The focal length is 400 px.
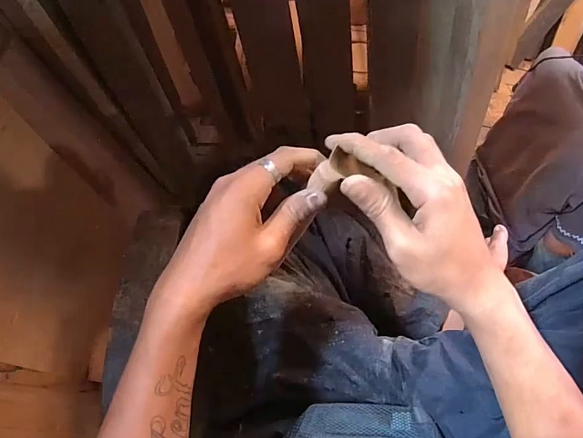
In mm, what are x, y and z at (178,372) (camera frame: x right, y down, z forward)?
(-83, 108, 267)

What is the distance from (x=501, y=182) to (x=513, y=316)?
0.764 m

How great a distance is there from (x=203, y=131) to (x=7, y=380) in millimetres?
837

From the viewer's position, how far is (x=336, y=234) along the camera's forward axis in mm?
538

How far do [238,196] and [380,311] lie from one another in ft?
1.136

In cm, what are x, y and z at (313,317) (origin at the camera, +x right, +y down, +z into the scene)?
(2.4, 10.9, 44.0)

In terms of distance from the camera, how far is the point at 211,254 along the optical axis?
275mm

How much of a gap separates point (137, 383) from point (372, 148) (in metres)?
0.234

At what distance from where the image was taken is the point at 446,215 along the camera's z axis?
25.1cm

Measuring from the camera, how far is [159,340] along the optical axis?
0.258 m

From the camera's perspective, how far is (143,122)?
801 millimetres

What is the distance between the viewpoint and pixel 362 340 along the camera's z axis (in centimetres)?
41.3

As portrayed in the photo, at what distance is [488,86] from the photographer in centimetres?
140.3

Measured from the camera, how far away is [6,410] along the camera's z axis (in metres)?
0.366

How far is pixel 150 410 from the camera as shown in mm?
250

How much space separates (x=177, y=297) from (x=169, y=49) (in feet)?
2.246

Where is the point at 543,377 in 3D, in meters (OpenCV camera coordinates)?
(0.186, 0.112, 0.238)
